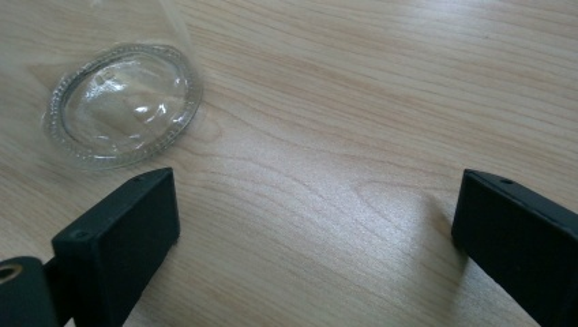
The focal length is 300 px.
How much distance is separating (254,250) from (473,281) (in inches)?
2.76

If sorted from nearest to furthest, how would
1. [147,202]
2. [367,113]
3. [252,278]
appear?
[147,202] < [252,278] < [367,113]

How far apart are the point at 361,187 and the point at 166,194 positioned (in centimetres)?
6.4

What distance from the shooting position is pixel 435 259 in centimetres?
9.5

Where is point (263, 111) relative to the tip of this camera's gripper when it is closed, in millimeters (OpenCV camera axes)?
(-19, -29, 5)

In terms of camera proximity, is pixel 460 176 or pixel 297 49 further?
pixel 297 49

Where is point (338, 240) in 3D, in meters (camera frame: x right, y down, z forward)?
(0.017, 0.025, 0.097)

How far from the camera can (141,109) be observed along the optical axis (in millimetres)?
116

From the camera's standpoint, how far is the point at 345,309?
8.9 centimetres

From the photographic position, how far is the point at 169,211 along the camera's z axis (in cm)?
8.2

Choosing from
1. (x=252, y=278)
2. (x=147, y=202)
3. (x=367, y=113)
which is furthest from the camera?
(x=367, y=113)

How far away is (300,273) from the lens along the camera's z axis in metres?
0.093

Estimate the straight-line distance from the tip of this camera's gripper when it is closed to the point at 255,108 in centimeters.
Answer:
3.8

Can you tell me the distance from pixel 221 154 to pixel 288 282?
51 millimetres

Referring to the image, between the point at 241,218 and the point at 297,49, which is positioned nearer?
the point at 241,218

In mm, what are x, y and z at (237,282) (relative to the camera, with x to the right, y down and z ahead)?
(-16, 37, 92)

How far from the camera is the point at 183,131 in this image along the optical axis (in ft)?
0.372

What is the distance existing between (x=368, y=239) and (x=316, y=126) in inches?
1.80

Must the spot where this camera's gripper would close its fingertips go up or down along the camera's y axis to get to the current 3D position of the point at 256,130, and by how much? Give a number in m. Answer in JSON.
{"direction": "up", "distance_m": 0.021}

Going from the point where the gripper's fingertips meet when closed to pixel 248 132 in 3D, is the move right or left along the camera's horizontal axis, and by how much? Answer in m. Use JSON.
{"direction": "left", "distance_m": 0.024}

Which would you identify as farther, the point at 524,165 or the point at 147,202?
the point at 524,165

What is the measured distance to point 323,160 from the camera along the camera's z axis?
0.357ft

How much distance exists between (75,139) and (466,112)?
0.500ft

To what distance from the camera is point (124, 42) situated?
13.1 centimetres

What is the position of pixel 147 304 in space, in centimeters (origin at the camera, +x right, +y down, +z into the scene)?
(-4.3, 4.3, 9.0)

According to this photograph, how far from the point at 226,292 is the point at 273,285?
1.4 centimetres

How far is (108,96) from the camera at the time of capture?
0.390 feet
